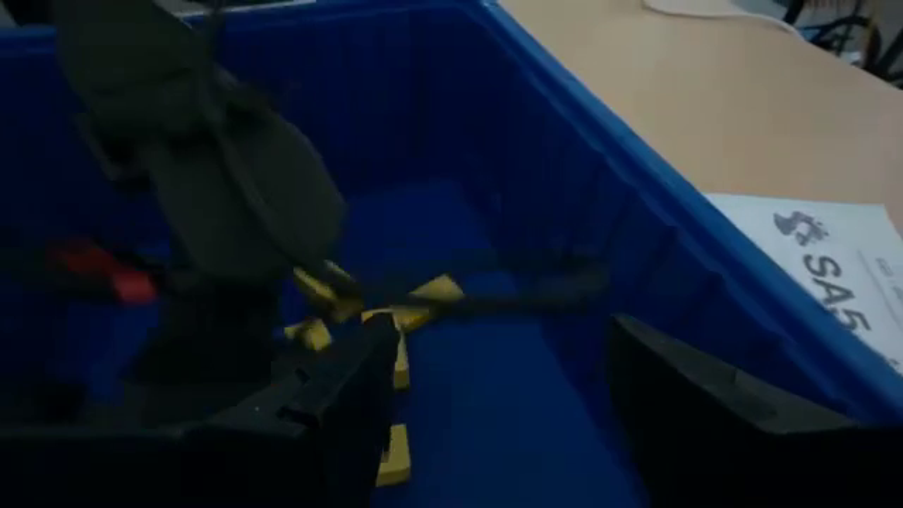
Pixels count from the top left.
lateral correction for the yellow block near <392, 474> - left
Gripper-view vertical move to the yellow block near <392, 474> - down
forward distance from the gripper tips along the gripper's pointing direction to the blue bin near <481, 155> - 13.6 in
